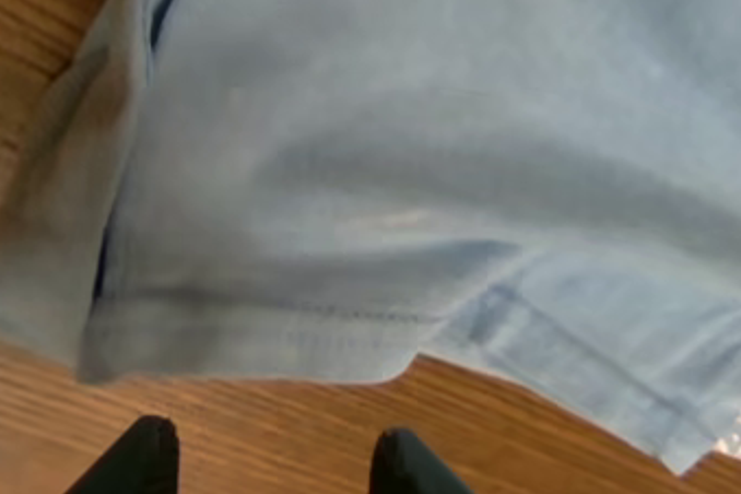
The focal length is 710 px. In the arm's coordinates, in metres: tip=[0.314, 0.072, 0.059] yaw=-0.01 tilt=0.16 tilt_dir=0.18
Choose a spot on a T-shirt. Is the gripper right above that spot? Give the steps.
T-shirt: at (508, 110)
Spot straight below the gripper: (229, 240)
Offset right in the image ≈ 0.060 m
Offset up in the image ≈ 0.027 m
Image right, in the arm's axes = (cos(yaw), sin(yaw)) = (cos(-0.01), sin(-0.01)) = (1.000, -0.010)
Image up, in the arm's axes = (-sin(yaw), cos(yaw)) = (0.010, 1.000)
Move = offset right * image right + offset up * image up = 0.060 * (1.000, -0.010) + 0.027 * (0.010, 1.000) = (0.060, 0.026) m
Target = tip + move = (0.314, 0.072) + (0.060, 0.026) = (0.374, 0.098) m
Length of the move = sqrt(0.060^2 + 0.026^2) = 0.065 m
Lined up (within 0.02 m)? 0.065 >= 0.02, so no
